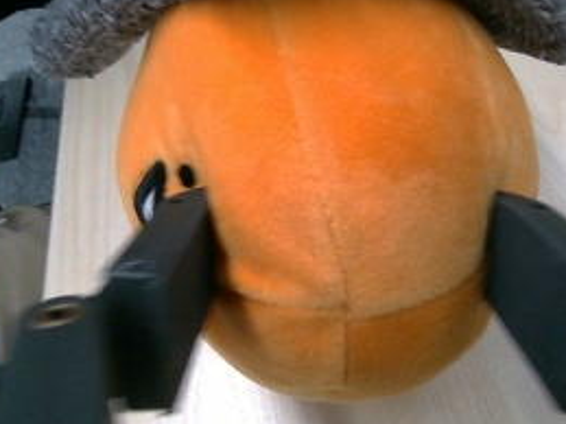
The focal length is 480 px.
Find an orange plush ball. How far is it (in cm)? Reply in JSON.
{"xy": [328, 103], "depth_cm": 7.9}
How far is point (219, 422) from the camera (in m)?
0.16
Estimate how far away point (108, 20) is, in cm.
11.9
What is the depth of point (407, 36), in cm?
8.4
